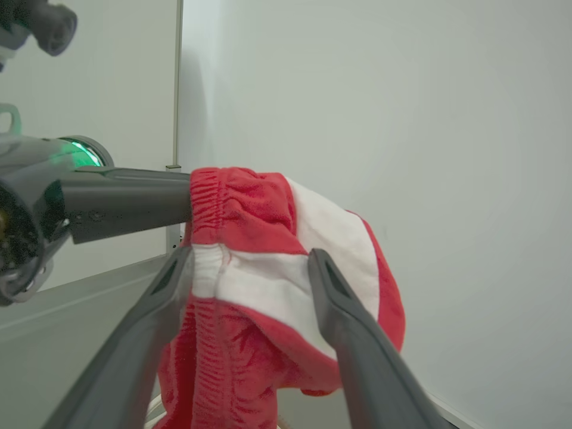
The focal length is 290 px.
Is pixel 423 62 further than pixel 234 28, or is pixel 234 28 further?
pixel 234 28

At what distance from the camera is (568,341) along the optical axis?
0.454 meters

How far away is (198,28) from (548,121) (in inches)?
34.90

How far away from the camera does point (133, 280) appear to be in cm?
78.9

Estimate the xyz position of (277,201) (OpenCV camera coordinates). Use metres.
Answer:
(-0.004, -0.005, 0.116)

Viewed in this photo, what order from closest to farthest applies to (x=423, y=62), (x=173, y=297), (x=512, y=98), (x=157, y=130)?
(x=173, y=297) → (x=512, y=98) → (x=423, y=62) → (x=157, y=130)

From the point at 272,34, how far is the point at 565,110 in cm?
58.4

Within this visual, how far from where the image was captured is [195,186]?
0.113 meters

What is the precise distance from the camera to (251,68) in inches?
30.66

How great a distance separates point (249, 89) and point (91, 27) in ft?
1.250

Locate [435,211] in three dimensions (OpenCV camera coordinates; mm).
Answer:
(270, -5, 553)

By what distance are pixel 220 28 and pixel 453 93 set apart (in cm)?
64.5

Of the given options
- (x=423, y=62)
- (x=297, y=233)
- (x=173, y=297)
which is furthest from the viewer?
(x=423, y=62)

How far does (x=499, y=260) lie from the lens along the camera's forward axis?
1.648 ft

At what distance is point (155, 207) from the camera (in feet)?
0.369

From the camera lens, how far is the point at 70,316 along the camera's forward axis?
606 millimetres

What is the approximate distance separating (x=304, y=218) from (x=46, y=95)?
0.630 m

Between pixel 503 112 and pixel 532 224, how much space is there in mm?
176

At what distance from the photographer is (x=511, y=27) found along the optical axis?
44.6cm

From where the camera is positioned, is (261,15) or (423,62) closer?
(423,62)

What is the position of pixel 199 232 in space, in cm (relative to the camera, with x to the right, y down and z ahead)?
(-3.3, 0.7, 10.7)

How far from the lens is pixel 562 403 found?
1.532 feet

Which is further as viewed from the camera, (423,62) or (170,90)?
(170,90)
